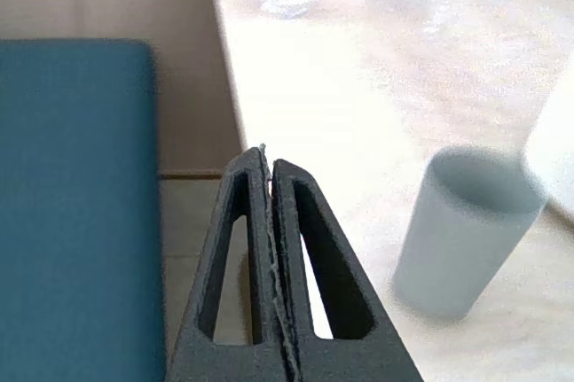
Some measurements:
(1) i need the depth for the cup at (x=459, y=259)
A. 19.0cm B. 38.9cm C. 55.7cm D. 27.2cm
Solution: B
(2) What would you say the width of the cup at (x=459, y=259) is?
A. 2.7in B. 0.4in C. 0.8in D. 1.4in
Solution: A
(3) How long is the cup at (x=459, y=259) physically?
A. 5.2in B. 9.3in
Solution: A
